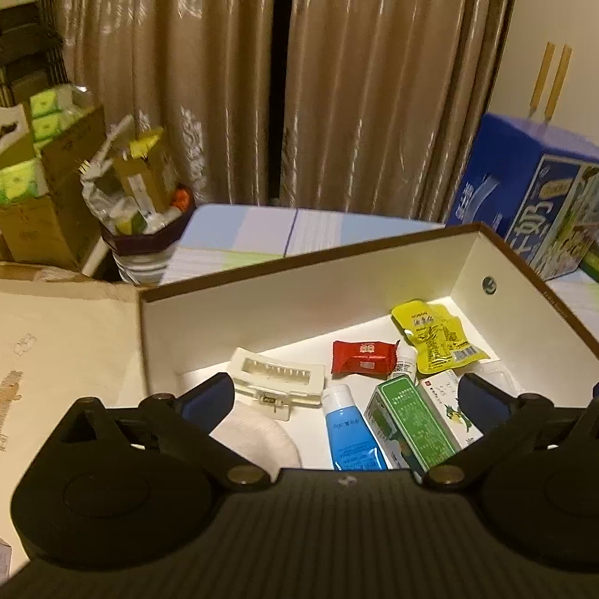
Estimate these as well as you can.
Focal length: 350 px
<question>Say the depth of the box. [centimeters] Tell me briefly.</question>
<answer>From the lens, the box is about 31.2 cm away.</answer>
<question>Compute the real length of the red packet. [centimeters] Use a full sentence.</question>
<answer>The longest side of the red packet is approximately 6.1 cm.</answer>
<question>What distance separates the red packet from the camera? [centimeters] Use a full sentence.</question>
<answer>The camera sees the red packet at a depth of 31.7 cm.</answer>
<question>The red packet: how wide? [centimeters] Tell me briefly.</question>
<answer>The red packet measures 3.2 cm across.</answer>
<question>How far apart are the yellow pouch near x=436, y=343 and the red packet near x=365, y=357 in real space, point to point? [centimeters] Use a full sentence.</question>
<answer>In the real scene, the yellow pouch and the red packet are separated by 8.3 cm, point to point.</answer>
